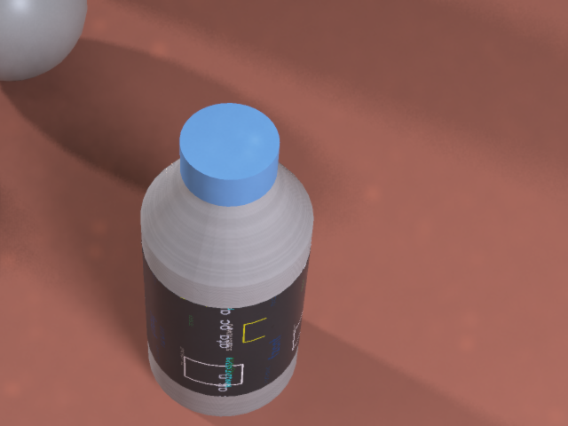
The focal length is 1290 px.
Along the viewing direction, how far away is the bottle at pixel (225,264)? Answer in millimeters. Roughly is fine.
Roughly 396 millimetres.
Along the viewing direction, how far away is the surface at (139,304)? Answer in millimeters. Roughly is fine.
Roughly 493 millimetres.
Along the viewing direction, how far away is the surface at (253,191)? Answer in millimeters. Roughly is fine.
Roughly 384 millimetres.
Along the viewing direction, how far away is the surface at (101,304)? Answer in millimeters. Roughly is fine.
Roughly 492 millimetres.
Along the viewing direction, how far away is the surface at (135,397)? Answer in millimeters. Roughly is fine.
Roughly 469 millimetres.
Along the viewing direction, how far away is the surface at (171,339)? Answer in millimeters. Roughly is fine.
Roughly 435 millimetres.
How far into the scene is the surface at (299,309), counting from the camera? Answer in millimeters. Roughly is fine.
Its depth is about 440 millimetres.
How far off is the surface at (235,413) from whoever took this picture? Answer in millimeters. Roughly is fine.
Roughly 466 millimetres from the viewpoint.
